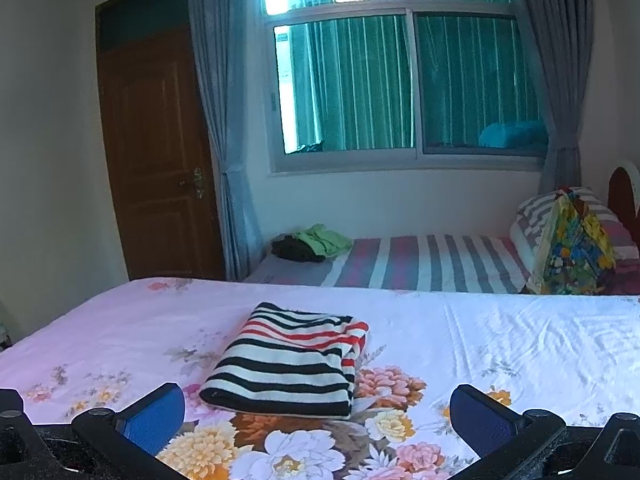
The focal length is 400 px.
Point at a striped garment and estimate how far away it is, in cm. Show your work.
Position in the image: (287, 361)
Edge pixels: (224, 352), (354, 374)
Size in the image = sqrt((354 - 224)^2 + (374 - 352)^2) = 132 px
Real size ≈ 21.6 cm
Distance from the camera = focal length * real size / size in the image = 400 * 21.6 / 132 = 65.5 cm
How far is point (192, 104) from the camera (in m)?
2.159
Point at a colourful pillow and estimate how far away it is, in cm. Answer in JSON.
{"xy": [576, 261], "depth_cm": 133.4}
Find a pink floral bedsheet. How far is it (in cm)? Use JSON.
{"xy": [482, 344], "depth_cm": 69.9}
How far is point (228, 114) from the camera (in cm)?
201.6
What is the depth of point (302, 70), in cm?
208.5
